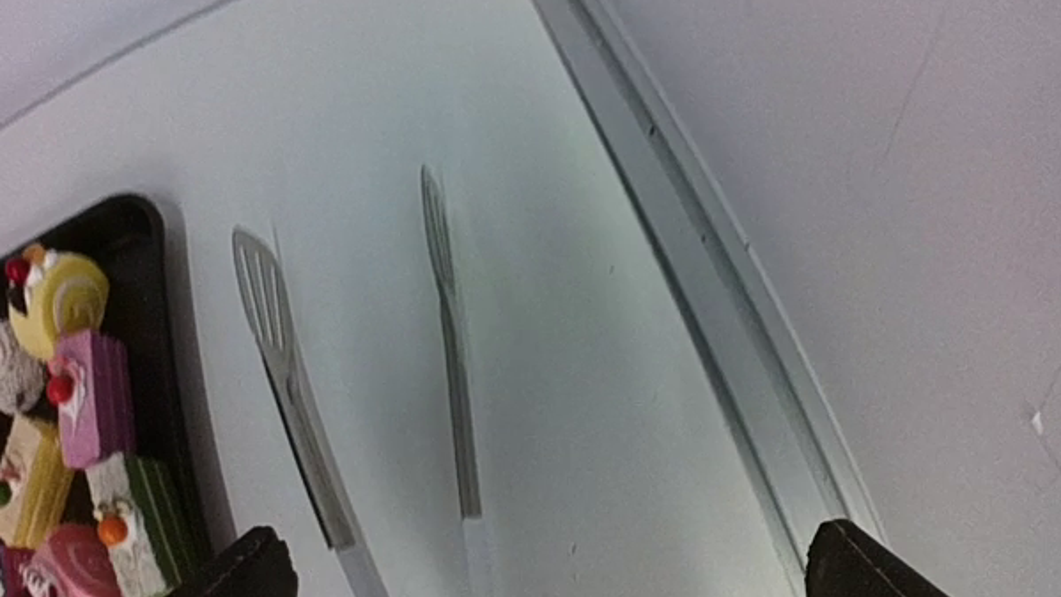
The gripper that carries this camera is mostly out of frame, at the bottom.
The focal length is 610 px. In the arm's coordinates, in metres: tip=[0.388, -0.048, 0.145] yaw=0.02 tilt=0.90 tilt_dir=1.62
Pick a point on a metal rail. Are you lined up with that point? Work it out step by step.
Metal rail: at (691, 259)
Where the gripper would land if lowered straight down: (571, 545)
Offset right in the picture ~ 0.062 m
Offset up in the picture ~ 0.129 m
Picture right, in the arm's axes = (cos(yaw), sin(yaw)) = (cos(0.02), sin(0.02)) = (1.000, 0.020)
Picture up, in the arm's axes = (-sin(yaw), cos(yaw)) = (-0.020, 1.000)
Move = offset right * picture right + offset up * picture up = 0.062 * (1.000, 0.020) + 0.129 * (-0.020, 1.000) = (0.059, 0.130) m
New position = tip + move = (0.388, -0.048) + (0.059, 0.130) = (0.447, 0.082) m
Length of the move = sqrt(0.059**2 + 0.130**2) = 0.143 m
Lined up (within 0.02 m)? 0.143 >= 0.02, so no
